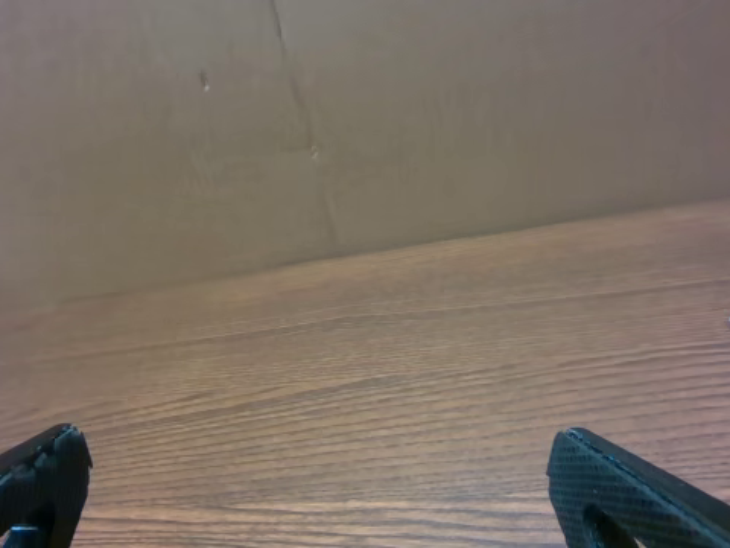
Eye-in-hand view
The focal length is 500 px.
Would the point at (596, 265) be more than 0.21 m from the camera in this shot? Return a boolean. True
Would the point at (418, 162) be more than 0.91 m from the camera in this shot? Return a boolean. False
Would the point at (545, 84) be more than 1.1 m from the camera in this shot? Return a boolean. False
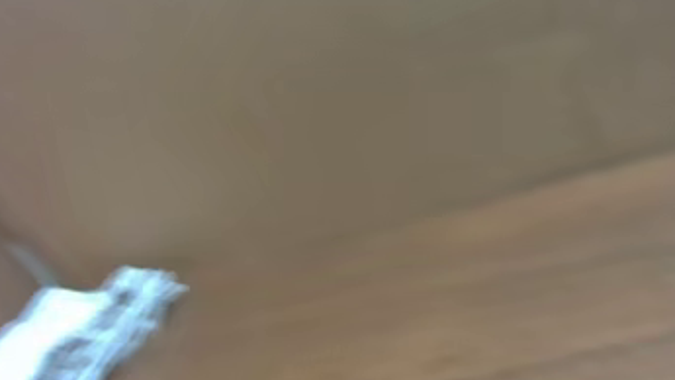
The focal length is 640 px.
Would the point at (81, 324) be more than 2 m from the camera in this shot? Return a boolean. False
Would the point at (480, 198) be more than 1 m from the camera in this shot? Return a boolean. False
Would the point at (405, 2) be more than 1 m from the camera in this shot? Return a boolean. False
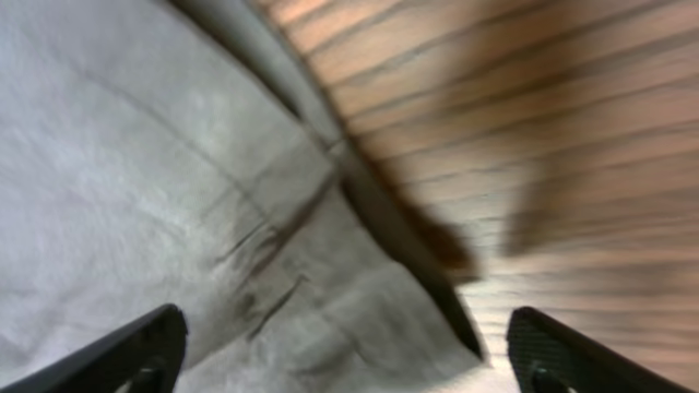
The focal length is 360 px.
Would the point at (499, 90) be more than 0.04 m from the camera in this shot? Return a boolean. True
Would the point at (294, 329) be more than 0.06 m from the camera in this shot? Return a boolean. True
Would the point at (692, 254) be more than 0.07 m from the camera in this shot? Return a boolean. True
